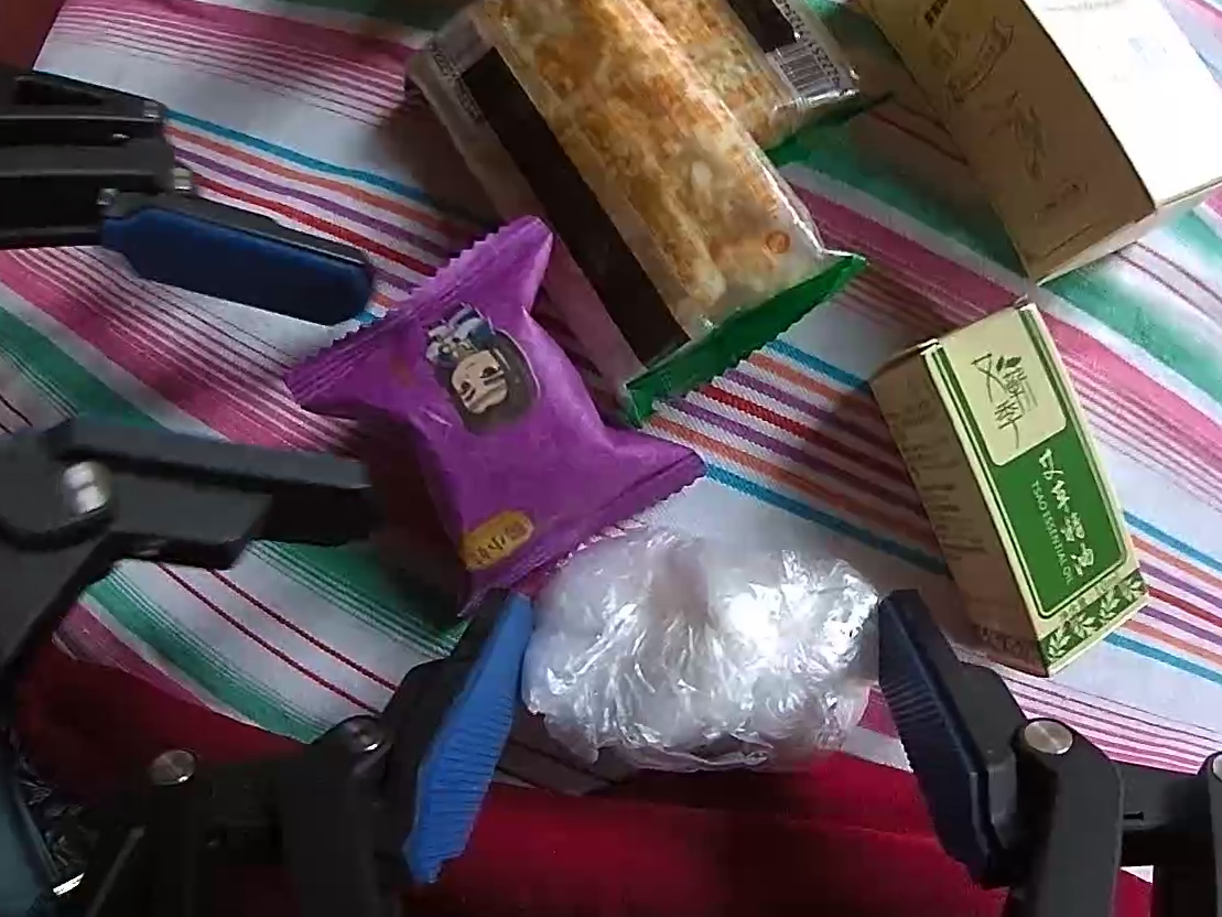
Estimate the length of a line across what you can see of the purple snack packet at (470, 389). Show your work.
Physical size: about 5.5 cm
Opposite edges: (407, 294), (576, 549)
Apparent size = sqrt((576 - 407)^2 + (549 - 294)^2) = 306 px
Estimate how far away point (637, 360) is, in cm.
12.7
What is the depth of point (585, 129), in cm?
12.2
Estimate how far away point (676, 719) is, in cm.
9.8
